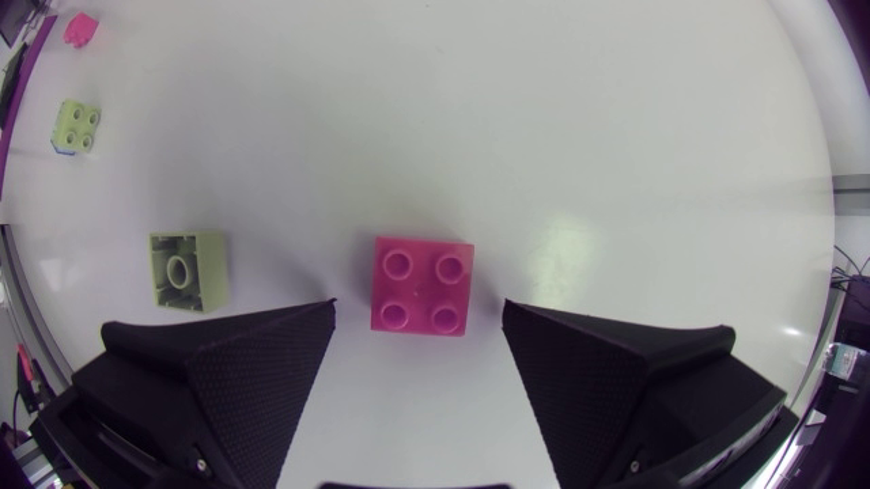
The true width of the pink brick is 3.1 cm.
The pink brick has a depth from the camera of 9.7 cm.
